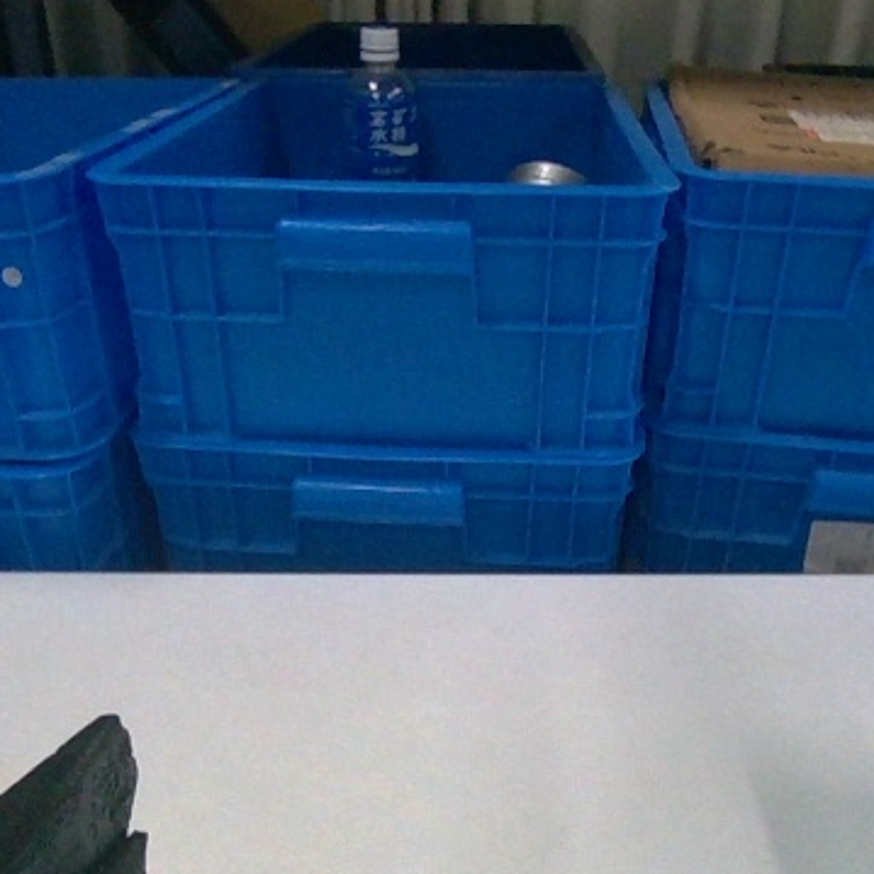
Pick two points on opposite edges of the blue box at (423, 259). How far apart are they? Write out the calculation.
Real size ≈ 29.1 cm
Edge pixels: (120, 250), (650, 267)
Size in the image = √((650 - 120)² + (267 - 250)²) = 530 px
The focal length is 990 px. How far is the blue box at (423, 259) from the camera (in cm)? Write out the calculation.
Distance from the camera = focal length × real size / size in the image = 990 × 29.1 / 530 = 54.4 cm
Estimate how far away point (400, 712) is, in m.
0.48
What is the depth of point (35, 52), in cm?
111.8
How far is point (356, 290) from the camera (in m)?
0.54
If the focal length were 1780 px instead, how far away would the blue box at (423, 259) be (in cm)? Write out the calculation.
Distance from the camera = focal length × real size / size in the image = 1780 × 29.1 / 530 = 97.7 cm
